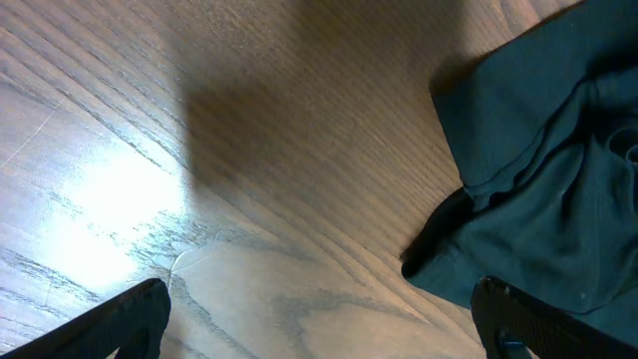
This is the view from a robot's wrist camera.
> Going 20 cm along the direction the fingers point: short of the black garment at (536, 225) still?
No
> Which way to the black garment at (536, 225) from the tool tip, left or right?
right
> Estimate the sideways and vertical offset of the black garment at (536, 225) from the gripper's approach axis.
15.3 cm right and 5.7 cm down
